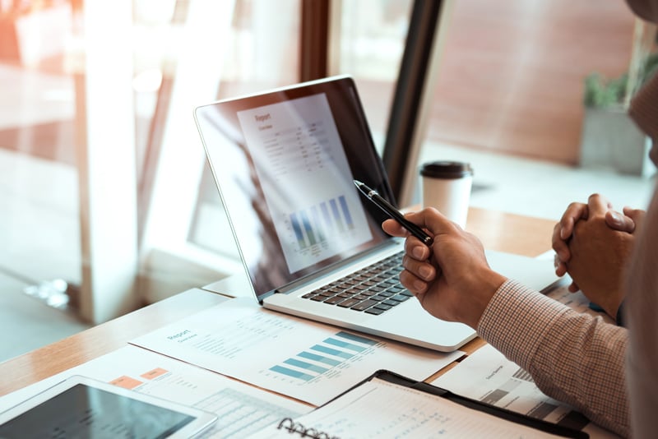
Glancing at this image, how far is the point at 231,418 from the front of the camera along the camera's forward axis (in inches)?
30.1

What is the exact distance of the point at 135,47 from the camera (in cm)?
202

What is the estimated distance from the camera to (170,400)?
2.59 feet

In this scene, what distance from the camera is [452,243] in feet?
2.92

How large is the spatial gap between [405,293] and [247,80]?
1.50m

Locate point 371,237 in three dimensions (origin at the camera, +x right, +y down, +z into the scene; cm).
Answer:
(7, 3, 129)

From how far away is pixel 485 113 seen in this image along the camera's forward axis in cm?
327

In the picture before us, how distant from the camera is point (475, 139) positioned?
3.32 meters

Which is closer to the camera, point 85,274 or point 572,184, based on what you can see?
point 85,274

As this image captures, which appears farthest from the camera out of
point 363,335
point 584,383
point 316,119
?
point 316,119

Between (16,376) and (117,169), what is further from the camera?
(117,169)

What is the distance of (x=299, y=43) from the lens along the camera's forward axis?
2.63 m

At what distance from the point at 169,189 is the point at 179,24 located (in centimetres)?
48

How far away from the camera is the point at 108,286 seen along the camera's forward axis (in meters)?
2.17

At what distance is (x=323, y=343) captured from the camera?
0.96 m

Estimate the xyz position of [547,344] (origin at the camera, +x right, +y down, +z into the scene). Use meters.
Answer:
(0.23, 0.13, 0.81)

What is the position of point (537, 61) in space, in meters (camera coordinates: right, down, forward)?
(0.87, -0.66, 3.17)

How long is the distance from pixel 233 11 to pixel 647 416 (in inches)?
79.2

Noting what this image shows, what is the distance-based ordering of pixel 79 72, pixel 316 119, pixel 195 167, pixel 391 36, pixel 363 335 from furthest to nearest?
pixel 391 36, pixel 195 167, pixel 79 72, pixel 316 119, pixel 363 335

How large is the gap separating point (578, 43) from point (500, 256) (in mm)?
2061

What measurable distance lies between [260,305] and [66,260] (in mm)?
1159

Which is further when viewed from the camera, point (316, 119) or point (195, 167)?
point (195, 167)

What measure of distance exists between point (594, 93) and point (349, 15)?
3.63 feet
